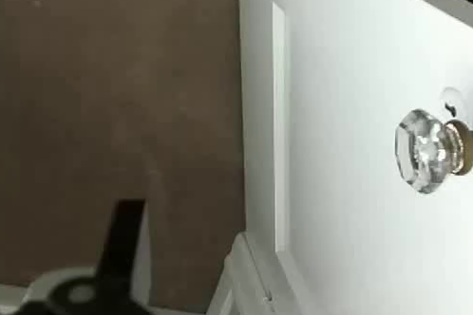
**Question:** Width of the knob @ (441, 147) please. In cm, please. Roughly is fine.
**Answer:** It measures about 5 cm.

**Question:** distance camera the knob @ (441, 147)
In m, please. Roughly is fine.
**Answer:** It's roughly 0.44 m from the lens.

